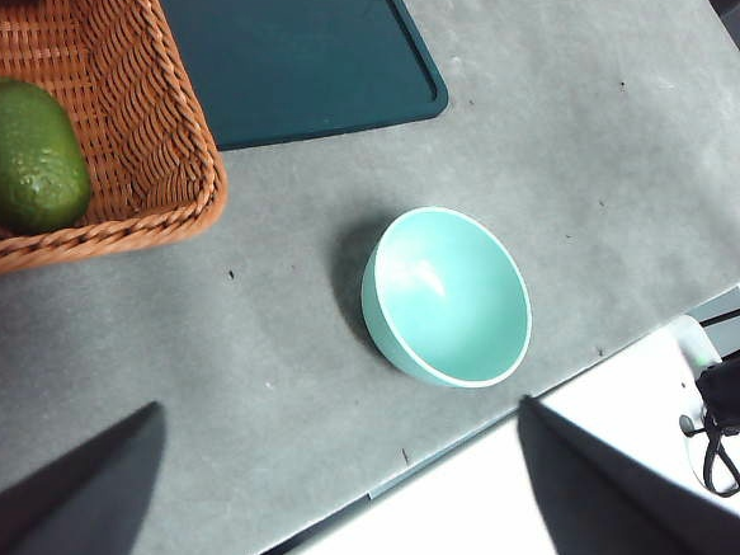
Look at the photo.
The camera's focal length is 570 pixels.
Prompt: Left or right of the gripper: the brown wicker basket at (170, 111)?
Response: left

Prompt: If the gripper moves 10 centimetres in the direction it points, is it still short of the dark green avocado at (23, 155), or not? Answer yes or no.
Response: yes

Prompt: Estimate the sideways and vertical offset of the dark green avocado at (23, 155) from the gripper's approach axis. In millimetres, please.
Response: left: 147 millimetres and up: 30 millimetres

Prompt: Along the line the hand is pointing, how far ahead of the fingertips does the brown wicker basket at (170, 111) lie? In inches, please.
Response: 8.9 inches

